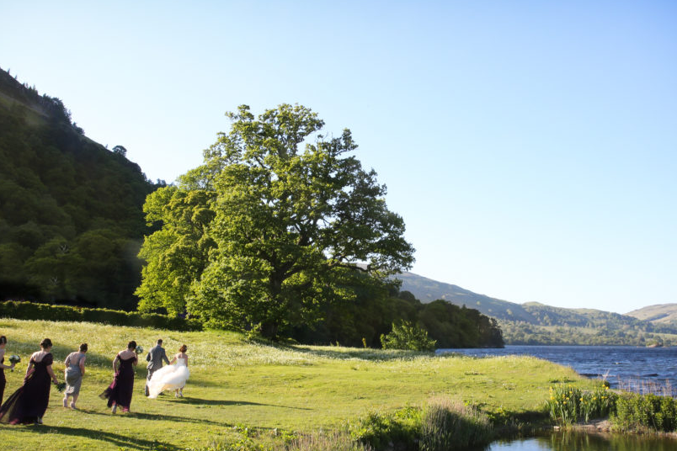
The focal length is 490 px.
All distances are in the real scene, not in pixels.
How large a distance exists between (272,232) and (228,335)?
9.37m

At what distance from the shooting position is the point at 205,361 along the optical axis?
28648mm

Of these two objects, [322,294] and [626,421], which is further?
[322,294]

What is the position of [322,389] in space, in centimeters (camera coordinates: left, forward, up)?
(76, 2335, -788)

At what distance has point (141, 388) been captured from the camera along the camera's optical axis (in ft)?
68.6

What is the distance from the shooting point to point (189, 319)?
4900cm

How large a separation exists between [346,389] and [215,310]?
2273 centimetres

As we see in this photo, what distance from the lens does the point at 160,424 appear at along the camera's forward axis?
14.0 meters

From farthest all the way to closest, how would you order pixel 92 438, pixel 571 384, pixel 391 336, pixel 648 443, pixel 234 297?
1. pixel 391 336
2. pixel 234 297
3. pixel 571 384
4. pixel 648 443
5. pixel 92 438

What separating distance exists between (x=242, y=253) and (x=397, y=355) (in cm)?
1588

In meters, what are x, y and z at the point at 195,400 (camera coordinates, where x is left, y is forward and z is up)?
(5.62, 19.03, -6.88)

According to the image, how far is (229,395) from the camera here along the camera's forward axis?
2083cm

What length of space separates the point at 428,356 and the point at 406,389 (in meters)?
17.6

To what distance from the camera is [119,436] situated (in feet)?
40.3

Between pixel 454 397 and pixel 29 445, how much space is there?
1565 centimetres

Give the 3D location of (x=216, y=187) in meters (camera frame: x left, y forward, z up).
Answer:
(11.71, 47.29, 3.64)

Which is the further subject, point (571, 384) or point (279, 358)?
point (279, 358)

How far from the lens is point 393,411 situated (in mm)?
18778

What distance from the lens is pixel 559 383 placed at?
2805 centimetres

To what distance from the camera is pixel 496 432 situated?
19.8 m

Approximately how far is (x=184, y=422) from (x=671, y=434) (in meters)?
19.9

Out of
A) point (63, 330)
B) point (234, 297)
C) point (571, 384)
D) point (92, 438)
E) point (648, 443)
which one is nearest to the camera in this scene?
point (92, 438)

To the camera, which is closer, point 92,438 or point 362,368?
point 92,438
